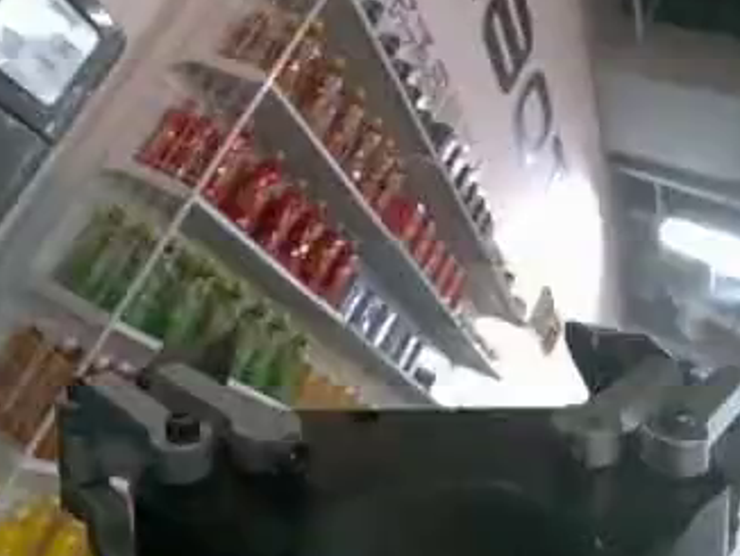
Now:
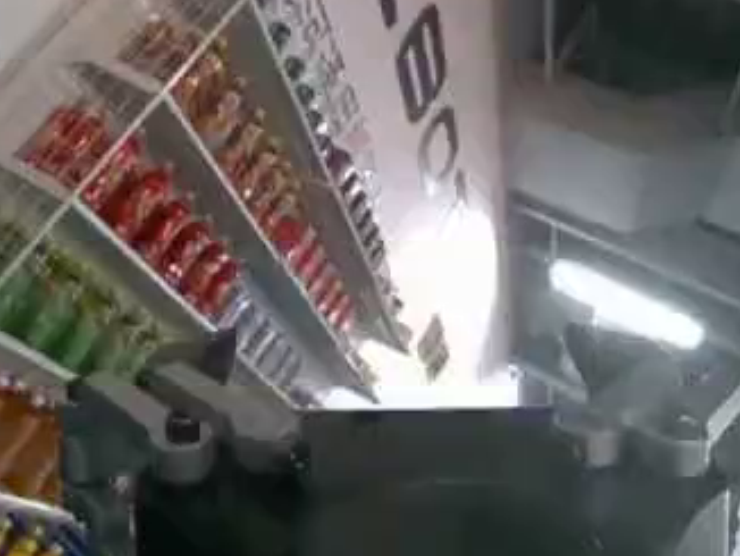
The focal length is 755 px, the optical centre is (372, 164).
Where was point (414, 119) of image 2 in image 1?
[505, 87]
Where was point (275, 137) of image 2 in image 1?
[378, 116]
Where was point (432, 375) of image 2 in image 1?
[547, 349]
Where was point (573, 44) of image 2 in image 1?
out of view
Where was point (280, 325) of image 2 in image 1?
[398, 306]
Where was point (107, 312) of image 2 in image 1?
[236, 305]
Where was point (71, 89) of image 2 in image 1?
[178, 91]
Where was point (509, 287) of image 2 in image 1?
[616, 251]
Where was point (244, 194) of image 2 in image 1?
[353, 176]
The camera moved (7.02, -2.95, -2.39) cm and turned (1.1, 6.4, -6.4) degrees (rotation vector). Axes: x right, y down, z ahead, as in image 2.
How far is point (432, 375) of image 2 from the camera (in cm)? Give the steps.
Same point in image 1: (547, 349)
Lens distortion: small
With the camera's turn undone = (547, 349) rotated by (-1.1, -6.4, 6.4) degrees = (439, 374)
Disparity in x = 439 − 432 = 7 px, too small to triangulate
Estimated depth ≈ 608.5 cm
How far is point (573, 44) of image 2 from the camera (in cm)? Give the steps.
Same point in image 1: out of view, so can't triangulate
Estimated depth ≈ 483.2 cm
